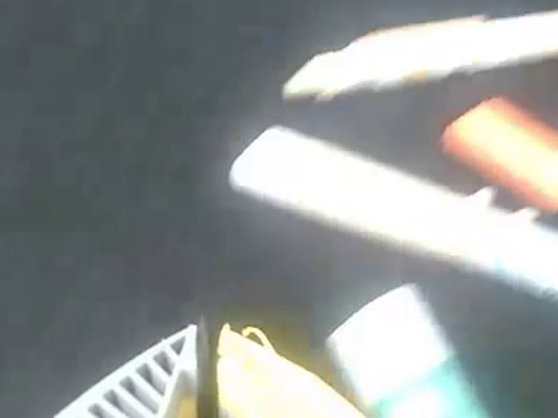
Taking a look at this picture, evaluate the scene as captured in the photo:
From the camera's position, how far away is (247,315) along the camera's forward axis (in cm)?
20.3

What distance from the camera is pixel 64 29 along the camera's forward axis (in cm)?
28.4

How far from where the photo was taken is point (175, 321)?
0.202 meters

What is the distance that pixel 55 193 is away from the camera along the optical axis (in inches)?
9.14

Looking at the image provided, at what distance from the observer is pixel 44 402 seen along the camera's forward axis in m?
0.187

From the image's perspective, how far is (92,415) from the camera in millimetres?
100

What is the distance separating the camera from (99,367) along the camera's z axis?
19.3 centimetres

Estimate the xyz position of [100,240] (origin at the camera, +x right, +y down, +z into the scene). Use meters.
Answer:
(-0.060, 0.011, 0.221)

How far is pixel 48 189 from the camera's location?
234mm

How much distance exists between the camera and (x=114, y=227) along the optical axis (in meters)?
0.224
